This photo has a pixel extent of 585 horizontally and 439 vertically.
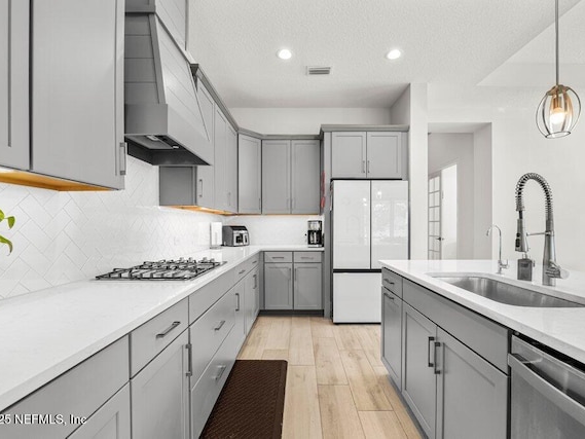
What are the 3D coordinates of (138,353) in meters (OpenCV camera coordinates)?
(-0.49, 0.43, 1.06)

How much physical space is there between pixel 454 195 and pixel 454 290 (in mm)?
5562

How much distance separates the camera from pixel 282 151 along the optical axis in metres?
4.60

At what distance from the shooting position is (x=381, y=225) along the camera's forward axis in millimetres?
3874

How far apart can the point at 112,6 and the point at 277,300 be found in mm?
3503

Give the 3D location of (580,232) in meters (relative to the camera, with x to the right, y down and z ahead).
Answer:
(4.47, 0.21, 4.98)

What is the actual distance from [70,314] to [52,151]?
20.8 inches

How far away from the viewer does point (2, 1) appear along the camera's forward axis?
2.91 ft

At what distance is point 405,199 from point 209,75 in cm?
272

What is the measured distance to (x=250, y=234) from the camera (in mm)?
4852

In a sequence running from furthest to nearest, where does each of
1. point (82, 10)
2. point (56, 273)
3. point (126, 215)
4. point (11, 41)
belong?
point (126, 215) → point (56, 273) → point (82, 10) → point (11, 41)

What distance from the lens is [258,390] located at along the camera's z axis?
2.35 m

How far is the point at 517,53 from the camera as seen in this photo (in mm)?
3443

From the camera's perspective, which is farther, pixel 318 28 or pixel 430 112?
pixel 430 112

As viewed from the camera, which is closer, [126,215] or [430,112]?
[126,215]

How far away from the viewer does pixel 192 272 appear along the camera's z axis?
6.04 ft

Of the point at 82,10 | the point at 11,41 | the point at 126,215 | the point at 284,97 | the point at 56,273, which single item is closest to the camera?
the point at 11,41

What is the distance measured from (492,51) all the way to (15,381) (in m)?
4.14

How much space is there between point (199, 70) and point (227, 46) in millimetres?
731

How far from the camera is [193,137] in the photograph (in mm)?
2064

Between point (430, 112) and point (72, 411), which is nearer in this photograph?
point (72, 411)

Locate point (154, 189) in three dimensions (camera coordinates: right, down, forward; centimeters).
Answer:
(-111, -24, 267)

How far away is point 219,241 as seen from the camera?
4368mm
